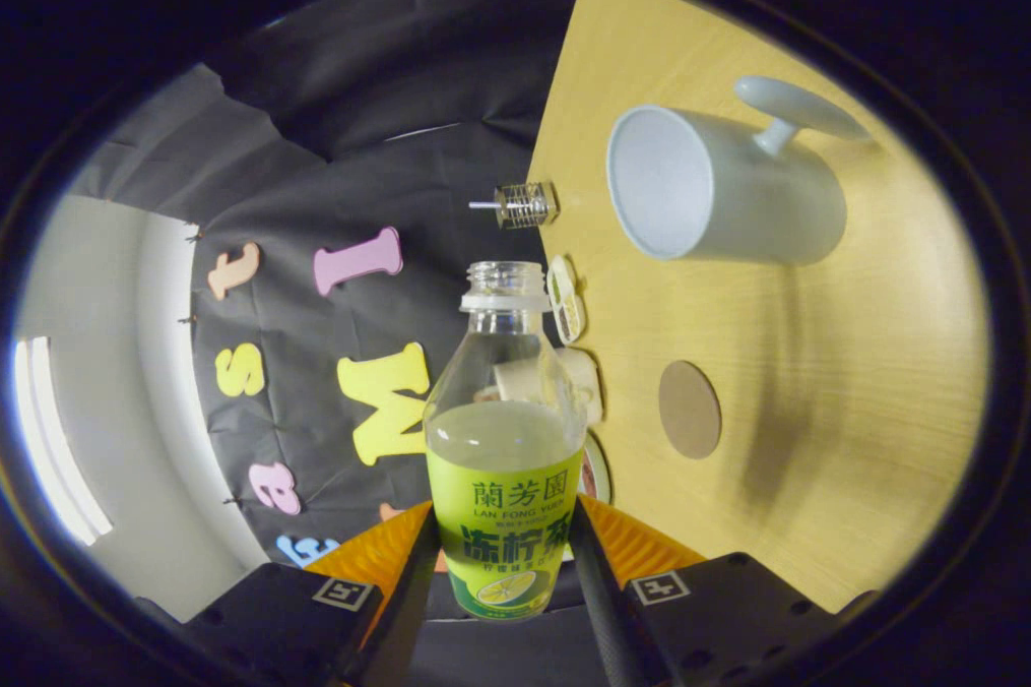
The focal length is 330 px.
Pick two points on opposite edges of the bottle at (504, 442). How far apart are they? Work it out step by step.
True span ≈ 5.2 cm
Endpoints: (427, 442), (583, 442)
Apparent span = 583 − 427 = 156 px
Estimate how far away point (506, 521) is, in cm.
9.9
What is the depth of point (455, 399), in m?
0.104
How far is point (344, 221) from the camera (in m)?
0.784
